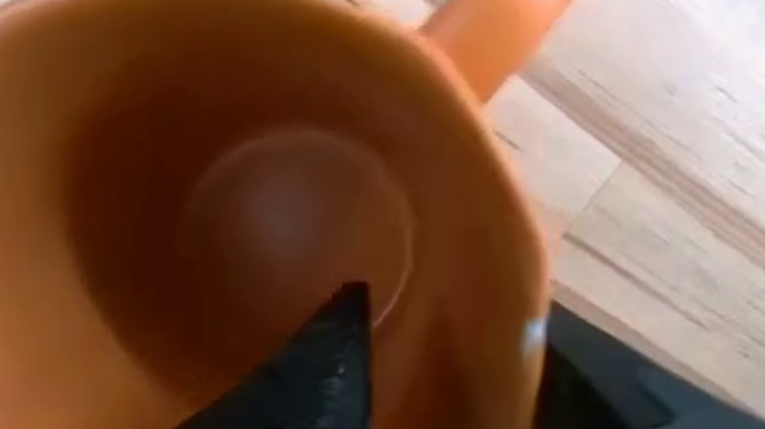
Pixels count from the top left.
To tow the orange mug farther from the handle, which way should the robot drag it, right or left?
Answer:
left
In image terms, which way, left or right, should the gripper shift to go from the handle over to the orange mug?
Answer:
left
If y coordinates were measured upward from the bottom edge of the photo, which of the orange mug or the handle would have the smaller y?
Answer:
the orange mug
